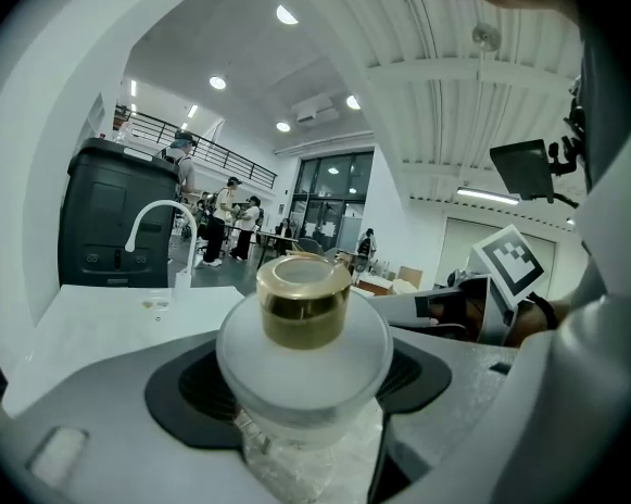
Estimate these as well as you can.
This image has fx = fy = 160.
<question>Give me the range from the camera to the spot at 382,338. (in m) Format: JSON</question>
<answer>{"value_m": 0.080}</answer>
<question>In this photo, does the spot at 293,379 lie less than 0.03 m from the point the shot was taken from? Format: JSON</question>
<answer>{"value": false}</answer>
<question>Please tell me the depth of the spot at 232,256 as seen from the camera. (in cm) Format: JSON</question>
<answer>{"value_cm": 362.3}</answer>
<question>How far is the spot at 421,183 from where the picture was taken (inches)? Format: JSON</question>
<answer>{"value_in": 124.7}</answer>
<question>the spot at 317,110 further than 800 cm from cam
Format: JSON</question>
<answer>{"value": false}</answer>
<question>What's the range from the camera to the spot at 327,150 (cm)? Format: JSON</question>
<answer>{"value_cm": 550.4}</answer>
